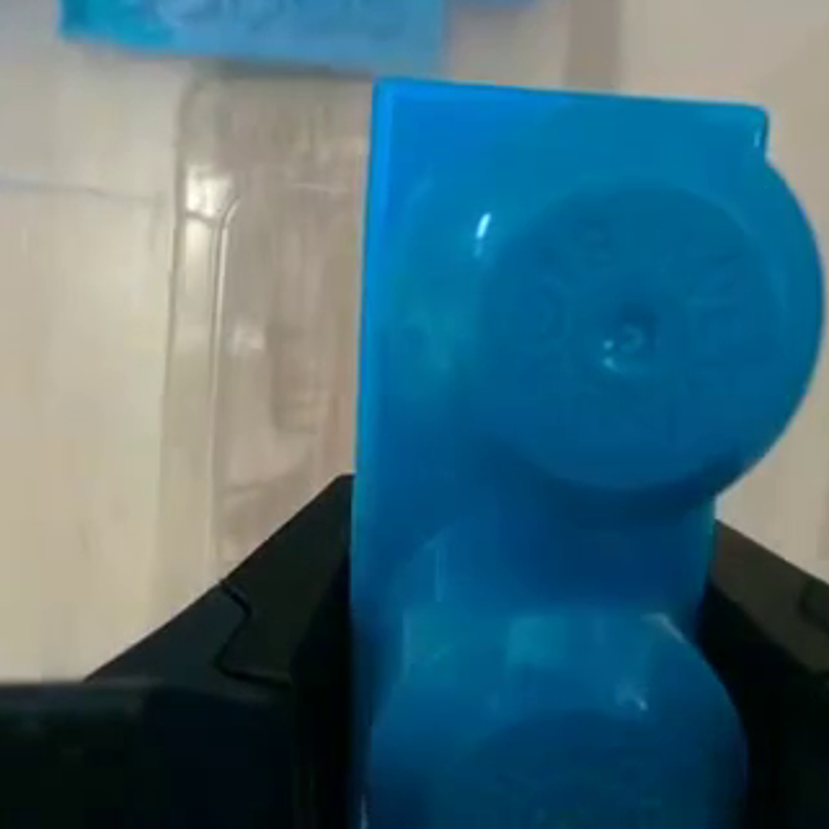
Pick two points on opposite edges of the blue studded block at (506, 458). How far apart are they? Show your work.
True size ≈ 3.0 cm
Opposite edges: (357, 452), (744, 470)
Size in pixels = √((744 - 357)² + (470 - 452)²) = 387 px
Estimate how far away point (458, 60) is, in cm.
21.9
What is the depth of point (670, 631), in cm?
6.5
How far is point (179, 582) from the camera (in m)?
0.236
